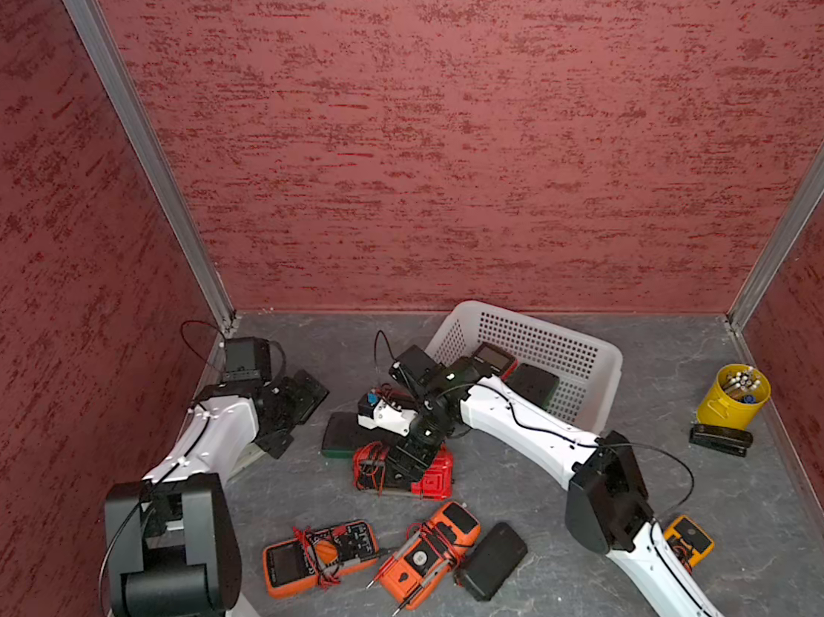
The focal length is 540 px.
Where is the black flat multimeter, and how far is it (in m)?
(495, 556), 0.856 m
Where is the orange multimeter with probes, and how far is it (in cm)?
(429, 550), 84.6 cm
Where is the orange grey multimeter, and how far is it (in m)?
(302, 563), 0.829 m
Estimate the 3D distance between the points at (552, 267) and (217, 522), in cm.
88.3
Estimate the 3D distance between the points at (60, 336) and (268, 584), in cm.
46.3
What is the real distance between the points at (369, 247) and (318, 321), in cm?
22.0
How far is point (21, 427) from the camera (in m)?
0.69
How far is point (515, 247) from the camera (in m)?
1.13
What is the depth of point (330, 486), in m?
0.97
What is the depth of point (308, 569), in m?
0.82
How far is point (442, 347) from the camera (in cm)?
106.1
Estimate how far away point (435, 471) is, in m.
0.90
